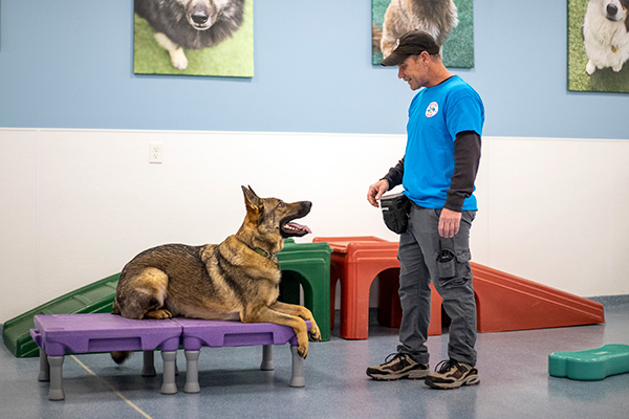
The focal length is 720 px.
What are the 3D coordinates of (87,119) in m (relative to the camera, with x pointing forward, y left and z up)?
(4.69, 1.49, 0.59)

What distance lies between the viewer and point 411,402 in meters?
2.95

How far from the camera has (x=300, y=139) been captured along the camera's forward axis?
509 cm

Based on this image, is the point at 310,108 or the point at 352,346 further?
the point at 310,108

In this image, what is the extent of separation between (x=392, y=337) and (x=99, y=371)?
1.88 meters

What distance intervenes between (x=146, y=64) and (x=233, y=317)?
221 cm

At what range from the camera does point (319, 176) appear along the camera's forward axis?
5.13 meters

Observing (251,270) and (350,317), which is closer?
(251,270)

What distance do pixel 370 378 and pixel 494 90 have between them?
298 centimetres

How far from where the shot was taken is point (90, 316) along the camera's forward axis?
3309 millimetres

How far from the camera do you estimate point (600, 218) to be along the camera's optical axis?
5.88 meters

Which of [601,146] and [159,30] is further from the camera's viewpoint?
[601,146]

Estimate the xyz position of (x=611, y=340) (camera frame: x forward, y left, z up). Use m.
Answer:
(4.47, -1.86, -0.82)

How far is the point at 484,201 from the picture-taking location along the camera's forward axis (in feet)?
18.0

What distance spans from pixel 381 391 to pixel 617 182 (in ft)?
12.1

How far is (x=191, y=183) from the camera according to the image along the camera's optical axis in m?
4.88

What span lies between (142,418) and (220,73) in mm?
2806

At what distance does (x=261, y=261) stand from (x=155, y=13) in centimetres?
228

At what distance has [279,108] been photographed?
5062mm

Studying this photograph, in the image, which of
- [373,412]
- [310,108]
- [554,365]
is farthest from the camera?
[310,108]

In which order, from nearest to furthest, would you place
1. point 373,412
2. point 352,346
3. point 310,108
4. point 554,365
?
point 373,412 → point 554,365 → point 352,346 → point 310,108

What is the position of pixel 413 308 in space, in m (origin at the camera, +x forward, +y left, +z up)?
(3.30, -0.46, -0.46)

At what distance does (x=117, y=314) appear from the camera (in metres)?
3.38
